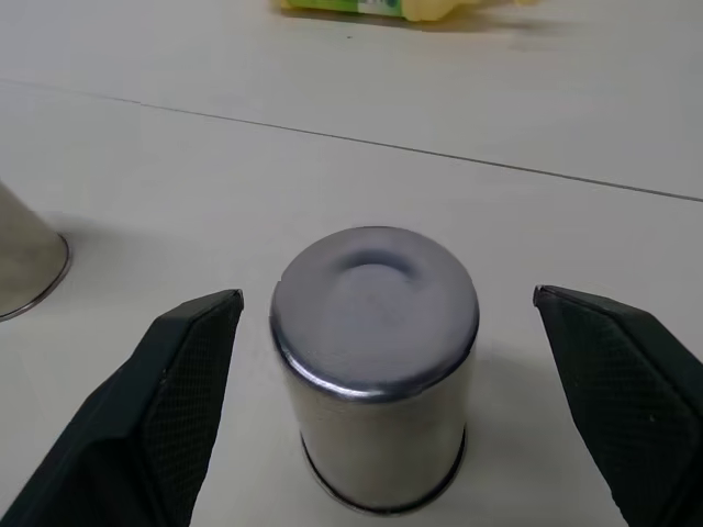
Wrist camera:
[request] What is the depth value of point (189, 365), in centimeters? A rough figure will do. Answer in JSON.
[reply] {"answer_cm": 7}
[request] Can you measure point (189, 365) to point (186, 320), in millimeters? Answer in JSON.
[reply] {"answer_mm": 9}
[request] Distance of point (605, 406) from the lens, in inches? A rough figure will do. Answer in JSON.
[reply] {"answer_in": 3}
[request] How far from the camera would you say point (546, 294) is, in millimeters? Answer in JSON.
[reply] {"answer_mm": 97}
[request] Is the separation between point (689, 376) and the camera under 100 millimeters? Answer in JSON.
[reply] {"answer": true}
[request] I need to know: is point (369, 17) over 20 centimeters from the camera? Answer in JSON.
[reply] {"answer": true}
